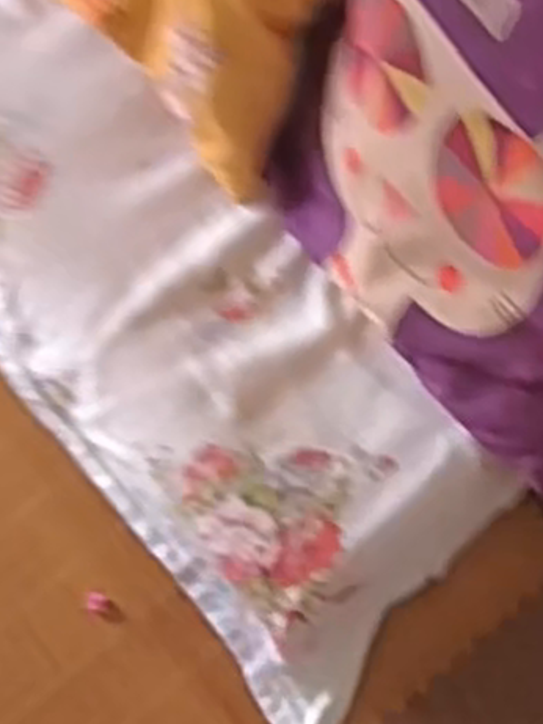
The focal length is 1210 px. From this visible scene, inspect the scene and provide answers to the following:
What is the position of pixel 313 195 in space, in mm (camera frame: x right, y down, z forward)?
(31, -124, 896)

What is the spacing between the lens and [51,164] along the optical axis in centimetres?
96.9

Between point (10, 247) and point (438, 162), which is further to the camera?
point (10, 247)

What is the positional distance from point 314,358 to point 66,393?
0.203 m

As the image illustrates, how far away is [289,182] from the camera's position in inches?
36.42

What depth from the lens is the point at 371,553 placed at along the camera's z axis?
0.857 m

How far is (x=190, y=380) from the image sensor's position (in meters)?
0.892

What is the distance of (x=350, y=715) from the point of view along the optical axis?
34.71 inches

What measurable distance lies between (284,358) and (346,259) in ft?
0.287

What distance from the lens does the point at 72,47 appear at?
3.275 ft

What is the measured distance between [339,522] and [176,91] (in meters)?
0.345

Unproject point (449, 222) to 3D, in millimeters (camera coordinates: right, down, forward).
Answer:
(118, -92, 788)

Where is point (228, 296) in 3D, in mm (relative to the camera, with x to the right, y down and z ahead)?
(-32, -51, 938)

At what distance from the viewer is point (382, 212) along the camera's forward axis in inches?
32.96

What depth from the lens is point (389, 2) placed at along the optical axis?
77.8 cm

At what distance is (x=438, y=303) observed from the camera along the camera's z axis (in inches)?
32.29

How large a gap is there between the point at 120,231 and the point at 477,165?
31.8 cm

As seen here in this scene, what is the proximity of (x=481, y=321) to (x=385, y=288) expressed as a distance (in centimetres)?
8.0

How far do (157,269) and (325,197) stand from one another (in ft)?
0.466
